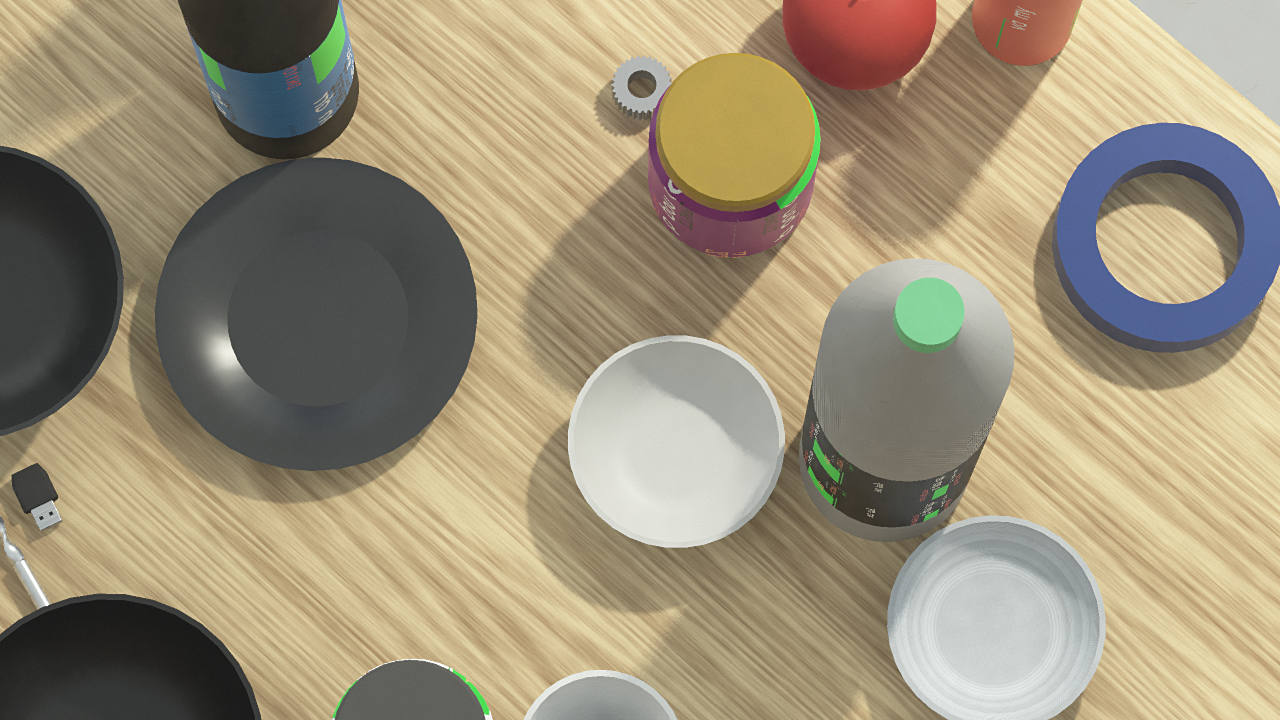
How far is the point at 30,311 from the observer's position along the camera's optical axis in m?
2.051

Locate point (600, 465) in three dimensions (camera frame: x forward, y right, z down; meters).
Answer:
(2.026, -0.020, 0.053)

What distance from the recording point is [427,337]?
2.042 m

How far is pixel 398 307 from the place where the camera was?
2.052 meters

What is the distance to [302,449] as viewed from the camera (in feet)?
6.644

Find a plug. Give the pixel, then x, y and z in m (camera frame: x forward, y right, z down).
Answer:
(37, 495), at (2.025, -0.304, 0.068)

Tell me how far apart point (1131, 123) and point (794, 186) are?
0.204m

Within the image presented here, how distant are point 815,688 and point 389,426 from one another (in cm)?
25.2

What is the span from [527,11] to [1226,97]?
1.202 feet

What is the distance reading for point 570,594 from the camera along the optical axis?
2.022 meters

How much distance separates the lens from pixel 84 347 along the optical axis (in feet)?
6.667

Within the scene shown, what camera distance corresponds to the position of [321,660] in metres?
2.014

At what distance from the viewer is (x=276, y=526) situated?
2.030 metres

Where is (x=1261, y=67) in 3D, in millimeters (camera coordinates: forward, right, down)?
(2785, 432, -203)

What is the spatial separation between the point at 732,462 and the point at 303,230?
0.251 metres
